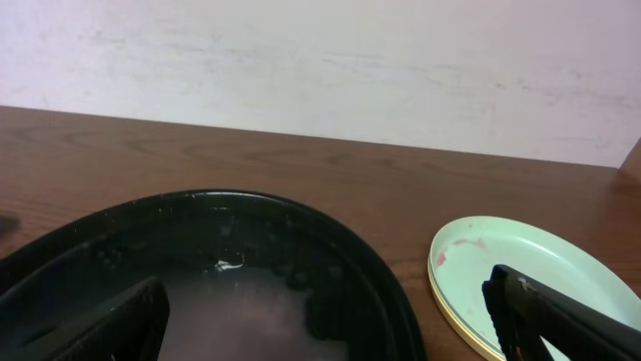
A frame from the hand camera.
How far are the pincers' tips from the smeared plate located at (479, 242)? Measure in mm.
About 333 mm.
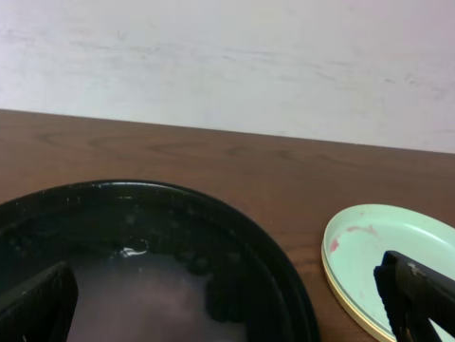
How far are the pincers' tips from the smeared plate located at (371, 229)? Measure in mm.
About 333 mm.
